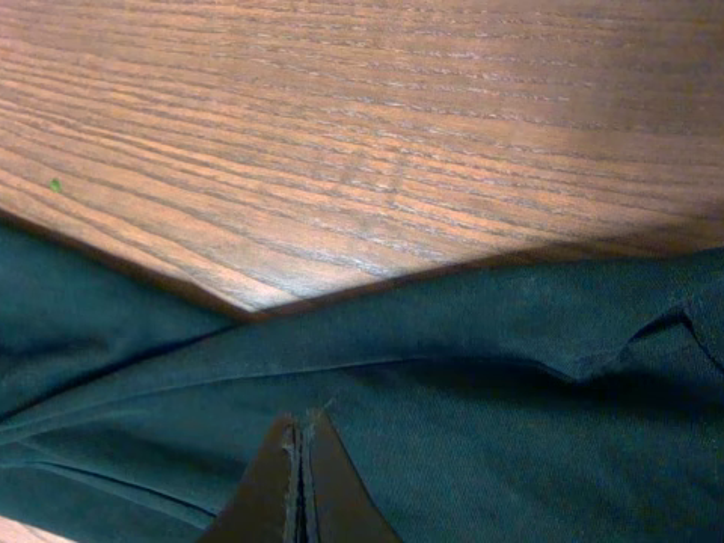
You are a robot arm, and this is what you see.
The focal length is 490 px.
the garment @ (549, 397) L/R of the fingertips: Right.
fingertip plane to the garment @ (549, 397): 0.09 m.
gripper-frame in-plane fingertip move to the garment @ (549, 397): 0.10 m to the right, 0.06 m down.
